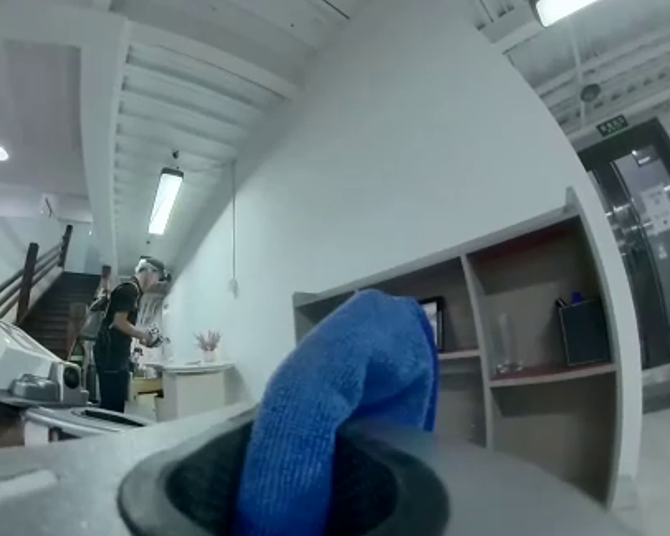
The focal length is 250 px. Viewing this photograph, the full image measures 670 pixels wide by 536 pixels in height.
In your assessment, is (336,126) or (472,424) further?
(336,126)

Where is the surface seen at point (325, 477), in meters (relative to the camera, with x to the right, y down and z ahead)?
(-0.001, 0.068, 0.067)

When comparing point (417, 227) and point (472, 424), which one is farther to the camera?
point (417, 227)

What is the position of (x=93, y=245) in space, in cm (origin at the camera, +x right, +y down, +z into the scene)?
(-427.6, -47.3, 321.7)

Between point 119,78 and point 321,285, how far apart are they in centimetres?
190.9

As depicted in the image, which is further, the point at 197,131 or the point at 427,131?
the point at 197,131

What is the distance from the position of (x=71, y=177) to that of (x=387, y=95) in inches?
155.05

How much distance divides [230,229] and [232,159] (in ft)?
2.555

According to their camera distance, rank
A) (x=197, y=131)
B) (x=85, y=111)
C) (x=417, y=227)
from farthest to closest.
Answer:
1. (x=197, y=131)
2. (x=85, y=111)
3. (x=417, y=227)

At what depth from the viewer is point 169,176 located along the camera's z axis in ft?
5.679

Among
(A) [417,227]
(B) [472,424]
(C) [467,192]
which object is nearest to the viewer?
(B) [472,424]

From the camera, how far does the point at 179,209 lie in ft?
8.912

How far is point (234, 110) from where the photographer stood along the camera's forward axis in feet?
5.636

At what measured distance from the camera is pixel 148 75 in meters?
1.205

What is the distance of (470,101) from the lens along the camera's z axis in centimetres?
69.8

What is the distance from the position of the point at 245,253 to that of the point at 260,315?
1.690ft

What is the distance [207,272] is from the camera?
2323 mm

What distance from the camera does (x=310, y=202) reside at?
1.247 meters

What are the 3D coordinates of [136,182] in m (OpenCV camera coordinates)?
(-2.091, -0.964, 2.102)

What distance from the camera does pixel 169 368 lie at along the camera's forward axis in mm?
1097

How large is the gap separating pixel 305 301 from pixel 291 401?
85.3 centimetres

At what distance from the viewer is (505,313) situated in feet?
1.742

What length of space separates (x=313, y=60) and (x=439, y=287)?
1661 millimetres
